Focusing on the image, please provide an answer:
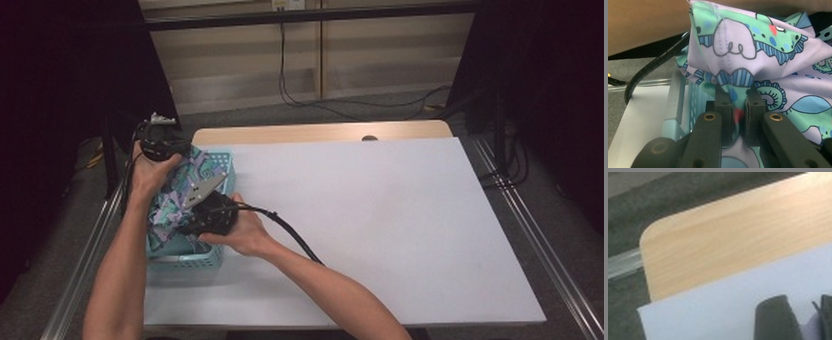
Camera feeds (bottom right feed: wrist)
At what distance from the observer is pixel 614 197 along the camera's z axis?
1421 mm

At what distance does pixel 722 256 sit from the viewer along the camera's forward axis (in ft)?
0.995

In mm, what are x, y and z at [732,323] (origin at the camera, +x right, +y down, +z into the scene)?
(9, 43, 238)

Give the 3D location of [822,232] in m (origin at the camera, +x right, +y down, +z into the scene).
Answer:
(0.082, -0.019, 0.300)

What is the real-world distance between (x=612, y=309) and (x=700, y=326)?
91.6cm

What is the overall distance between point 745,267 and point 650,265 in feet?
0.251

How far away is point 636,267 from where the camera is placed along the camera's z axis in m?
1.177

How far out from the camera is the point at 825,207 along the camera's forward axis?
315 millimetres

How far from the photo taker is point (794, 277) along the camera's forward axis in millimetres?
250

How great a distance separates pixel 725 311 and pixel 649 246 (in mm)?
110

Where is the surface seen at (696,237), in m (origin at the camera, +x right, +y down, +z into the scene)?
(-0.018, -0.014, 0.321)

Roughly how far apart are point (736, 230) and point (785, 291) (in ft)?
0.295

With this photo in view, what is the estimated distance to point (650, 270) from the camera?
309 millimetres

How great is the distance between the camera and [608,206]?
4.579 ft

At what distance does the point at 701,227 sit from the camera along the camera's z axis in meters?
0.328

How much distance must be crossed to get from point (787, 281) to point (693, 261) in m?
0.087

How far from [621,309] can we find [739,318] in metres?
0.913

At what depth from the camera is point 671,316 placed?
251 millimetres
